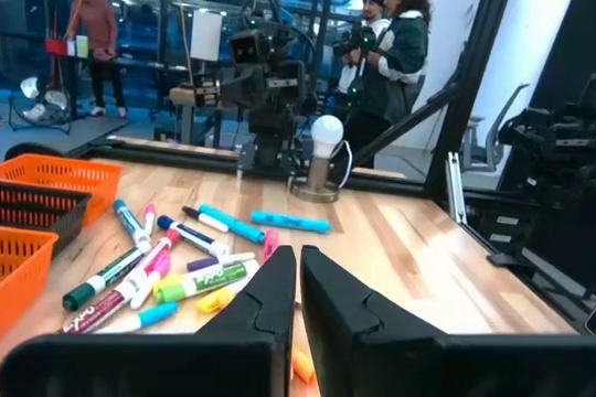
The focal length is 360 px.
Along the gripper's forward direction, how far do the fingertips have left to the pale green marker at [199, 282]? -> Around 22.1 centimeters.
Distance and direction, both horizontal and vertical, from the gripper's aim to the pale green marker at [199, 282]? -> Left 8.0 centimeters, then down 14.9 centimeters.
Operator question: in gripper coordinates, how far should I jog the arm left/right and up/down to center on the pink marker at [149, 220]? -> Left 17.2 centimeters, then down 13.6 centimeters.
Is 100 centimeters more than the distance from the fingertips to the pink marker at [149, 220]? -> Yes.
